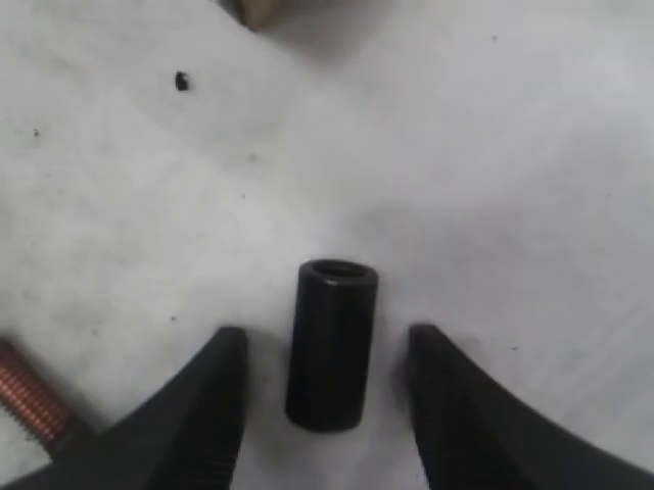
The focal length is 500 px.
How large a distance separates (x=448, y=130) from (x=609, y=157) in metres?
0.038

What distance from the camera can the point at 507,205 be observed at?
0.117m

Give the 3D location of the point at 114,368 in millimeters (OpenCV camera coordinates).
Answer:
(-50, 34, 119)

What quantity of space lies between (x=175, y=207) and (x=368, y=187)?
44 mm

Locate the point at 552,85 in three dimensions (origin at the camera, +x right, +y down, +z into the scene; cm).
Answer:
(5.0, -3.1, 11.2)

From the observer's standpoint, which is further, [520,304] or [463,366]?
[520,304]

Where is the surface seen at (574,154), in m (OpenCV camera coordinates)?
(0.056, -0.016, 0.116)

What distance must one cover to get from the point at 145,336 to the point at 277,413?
0.037m

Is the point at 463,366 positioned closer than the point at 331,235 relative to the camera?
Yes

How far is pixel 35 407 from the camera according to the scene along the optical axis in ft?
0.377

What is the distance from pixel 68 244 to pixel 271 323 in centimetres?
4.9

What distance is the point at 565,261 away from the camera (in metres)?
0.120

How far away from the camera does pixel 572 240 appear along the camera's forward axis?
0.119 metres

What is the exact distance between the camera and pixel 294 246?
0.380 ft

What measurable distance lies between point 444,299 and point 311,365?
3.6 cm

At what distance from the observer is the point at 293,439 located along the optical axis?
0.408ft

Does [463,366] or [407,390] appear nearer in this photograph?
[463,366]

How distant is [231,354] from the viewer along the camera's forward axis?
10.0cm

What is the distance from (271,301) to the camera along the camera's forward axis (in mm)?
118

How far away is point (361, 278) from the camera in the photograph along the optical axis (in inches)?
4.34
